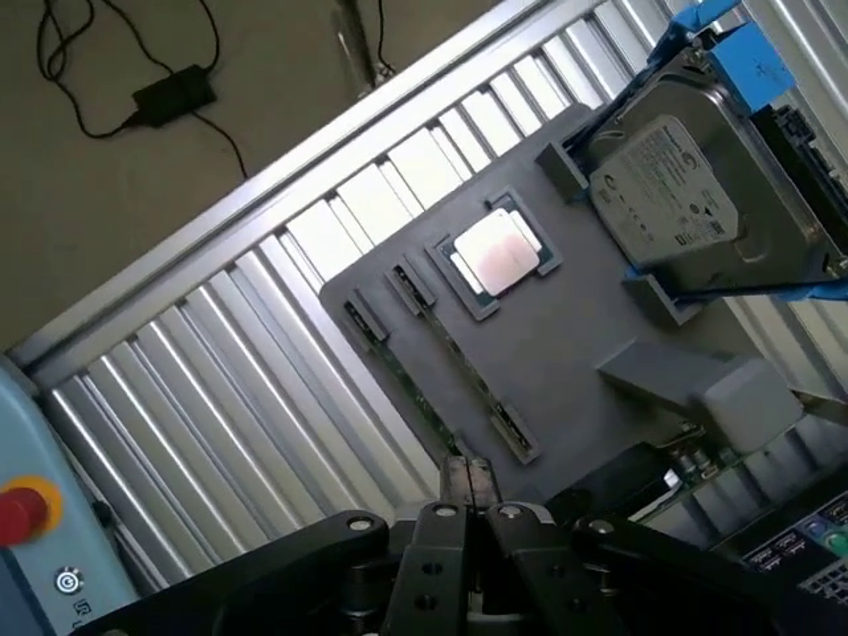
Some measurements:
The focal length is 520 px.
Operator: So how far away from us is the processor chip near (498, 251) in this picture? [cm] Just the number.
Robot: 31.2
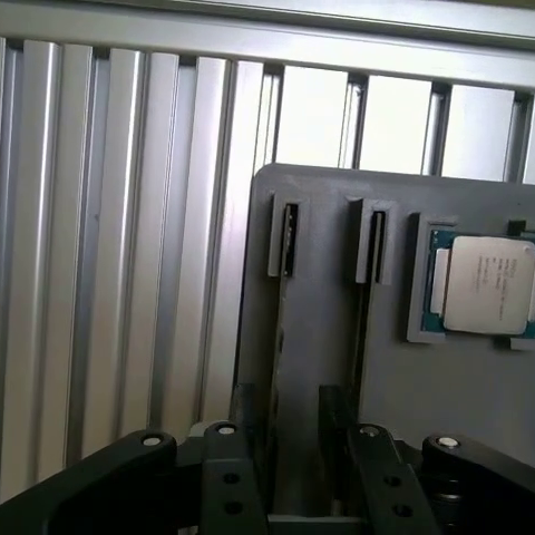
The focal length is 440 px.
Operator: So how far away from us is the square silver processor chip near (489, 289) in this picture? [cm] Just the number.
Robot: 19.0
